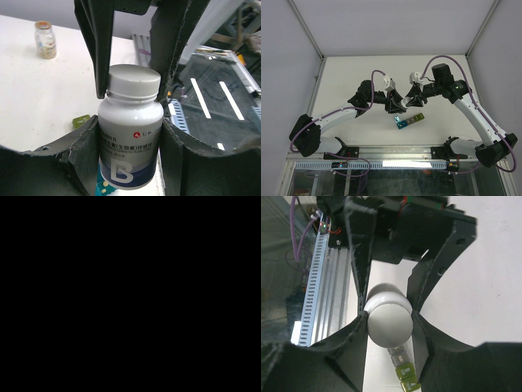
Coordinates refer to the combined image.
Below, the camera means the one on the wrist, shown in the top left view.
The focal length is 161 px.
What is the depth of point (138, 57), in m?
0.602
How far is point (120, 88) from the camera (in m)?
0.103
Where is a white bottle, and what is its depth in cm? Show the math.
Location: (129, 157)
Endpoints: (99, 126), (161, 126)
Span in the image = 161 − 99 = 62 px
Physical span ≈ 4.5 cm
Distance = focal length × physical span ÷ span in the image = 161 × 4.5 ÷ 62 = 11.7 cm
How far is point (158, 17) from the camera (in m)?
0.122
